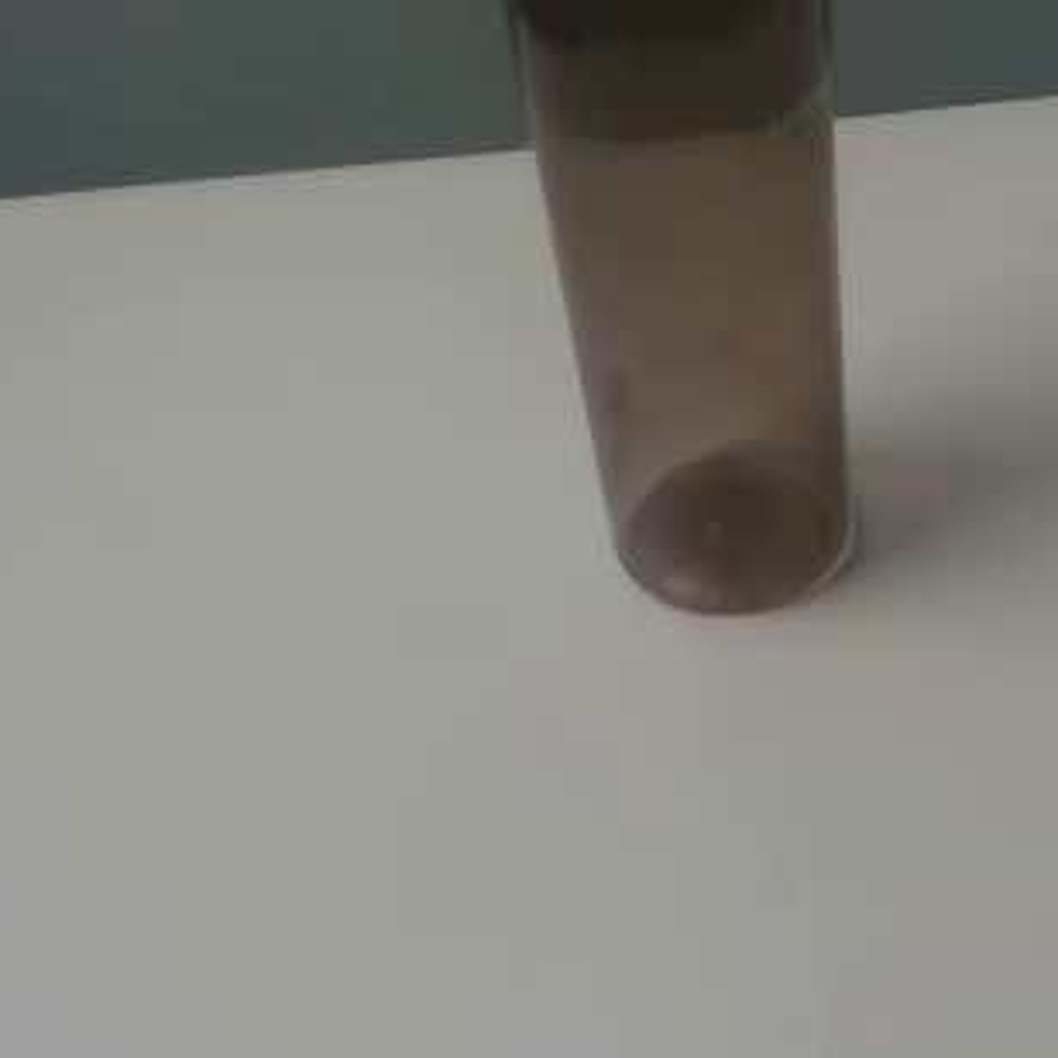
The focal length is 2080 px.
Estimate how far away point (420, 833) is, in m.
0.48
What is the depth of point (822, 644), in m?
0.51
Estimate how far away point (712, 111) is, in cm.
40.2
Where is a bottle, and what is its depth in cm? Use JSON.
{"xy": [678, 111], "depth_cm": 40.4}
